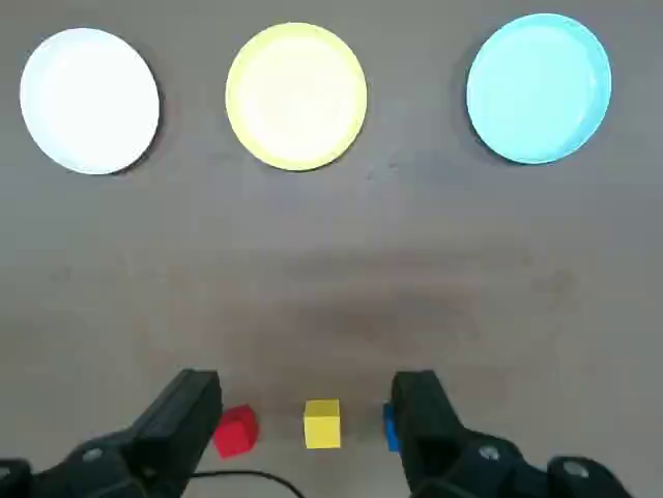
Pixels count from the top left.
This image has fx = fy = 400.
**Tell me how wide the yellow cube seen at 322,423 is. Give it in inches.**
2.1

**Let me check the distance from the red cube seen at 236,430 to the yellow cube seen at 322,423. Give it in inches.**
4.7

